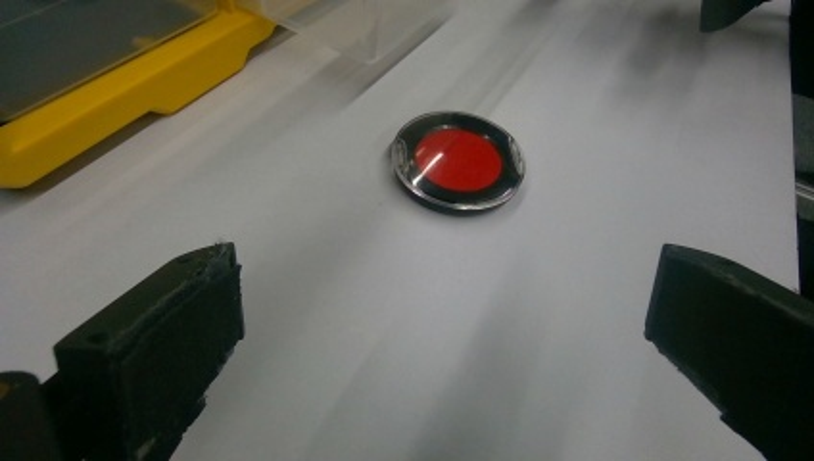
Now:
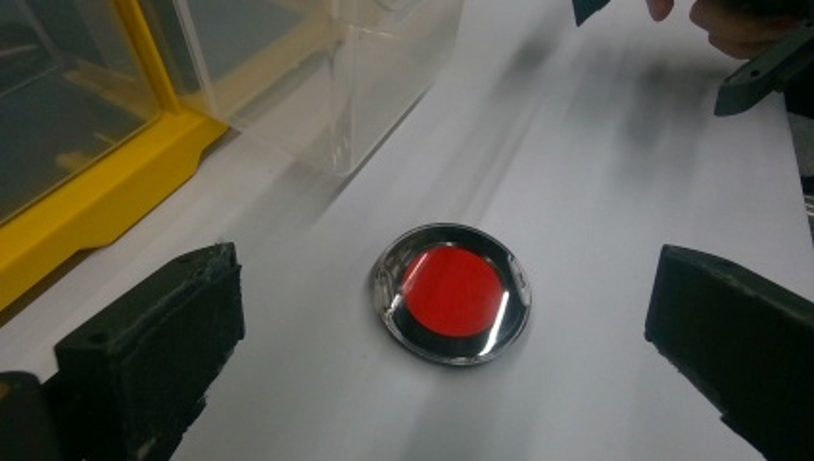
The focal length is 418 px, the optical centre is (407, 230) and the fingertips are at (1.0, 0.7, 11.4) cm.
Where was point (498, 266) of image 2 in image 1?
[499, 145]
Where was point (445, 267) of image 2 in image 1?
[455, 145]
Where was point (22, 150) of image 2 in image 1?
[102, 32]
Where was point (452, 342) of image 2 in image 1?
[456, 194]
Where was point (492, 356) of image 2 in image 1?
[490, 205]
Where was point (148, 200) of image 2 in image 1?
[203, 82]
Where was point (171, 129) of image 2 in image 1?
[225, 24]
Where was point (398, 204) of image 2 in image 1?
[418, 100]
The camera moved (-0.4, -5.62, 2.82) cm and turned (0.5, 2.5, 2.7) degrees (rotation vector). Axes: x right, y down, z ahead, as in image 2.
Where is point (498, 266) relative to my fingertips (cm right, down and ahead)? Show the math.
In image 1: (499, 145)
Lens distortion: small
Corrected for the turn = (499, 145) rotated by (-0.5, -2.5, -2.7) degrees = (476, 146)
Disparity in y = 146 - 266 = -120 px
Pixels from centre = 146 - 230 = -84 px
Depth = (focal length × move down - pixels from centre × move ahead) / disparity = (418 × (-5.62) - (-84) × 2.82) / (-120) = (-2349.16 - (-236.88)) / (-120) = -2112.28 / (-120) = 17.6 cm
Right of the camera = (x - centre x) × depth / focal length = (498 - 407) × 17.6 / 418 = 3.8 cm
Down from the camera = (y - centre y) × depth / focal length = (266 - 230) × 17.6 / 418 = 1.5 cm
Offset = (right, down, depth) - fingertips = (3.8, 1.5, 17.6) - (1.0, 0.7, 11.4) = (2.8, 0.8, 6.2) cm
If I closed now, would that point be between the fingertips? no
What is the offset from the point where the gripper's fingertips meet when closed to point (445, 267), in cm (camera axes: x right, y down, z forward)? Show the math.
In image 1: (455, 145)
Lens distortion: small
Corrected for the turn = (455, 145) rotated by (-0.5, -2.5, -2.7) degrees = (433, 147)
Disparity in y = 147 - 267 = -120 px
Pixels from centre = 147 - 230 = -83 px
Depth = (focal length × move down - pixels from centre × move ahead) / disparity = (418 × (-5.62) - (-83) × 2.82) / (-120) = (-2349.16 - (-234.06)) / (-120) = -2115.1 / (-120) = 17.6 cm
Right of the camera = (x - centre x) × depth / focal length = (445 - 407) × 17.6 / 418 = 1.6 cm
Down from the camera = (y - centre y) × depth / focal length = (267 - 230) × 17.6 / 418 = 1.6 cm
Offset = (right, down, depth) - fingertips = (1.6, 1.6, 17.6) - (1.0, 0.7, 11.4) = (0.6, 0.9, 6.2) cm
If I closed now, would that point be between the fingertips? no
